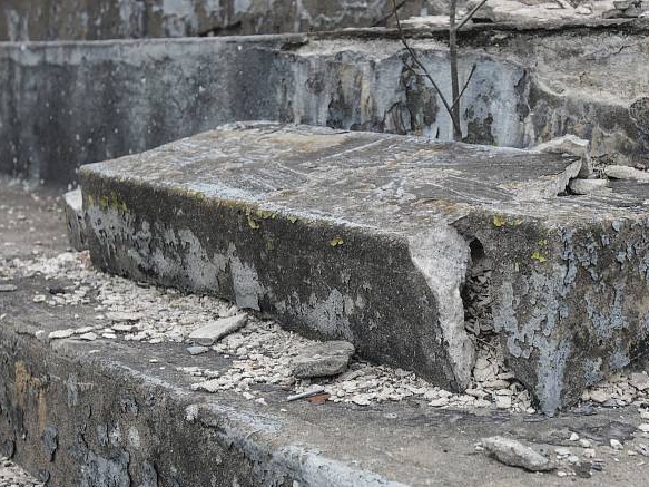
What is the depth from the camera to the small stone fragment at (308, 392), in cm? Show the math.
Edge pixels: (286, 400), (324, 387)
Physical span across the line of sight ≈ 9.8 cm
Apparent span = √((324 - 286)² + (400 - 387)²) = 40 px
Focal length ≈ 940 px
Depth = focal length · physical span / apparent span = 940 · 9.8 / 40 = 230.3 cm
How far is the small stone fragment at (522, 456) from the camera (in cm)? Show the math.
Edge pixels: (481, 445), (554, 463)
Physical span across the line of sight ≈ 14.9 cm
Apparent span = √((554 - 481)² + (463 - 445)²) = 75 px
Depth = focal length · physical span / apparent span = 940 · 14.9 / 75 = 186.7 cm
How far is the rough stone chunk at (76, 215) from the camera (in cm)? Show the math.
Edge pixels: (72, 189), (78, 251)
Physical span across the line of sight ≈ 26.0 cm
Apparent span = √((78 - 72)² + (251 - 189)²) = 62 px
Depth = focal length · physical span / apparent span = 940 · 26.0 / 62 = 394.2 cm
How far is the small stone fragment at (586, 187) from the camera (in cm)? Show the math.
Edge pixels: (568, 186), (607, 187)
Physical span across the line of sight ≈ 10.6 cm
Apparent span = √((607 - 568)² + (187 - 186)²) = 39 px
Depth = focal length · physical span / apparent span = 940 · 10.6 / 39 = 255.5 cm
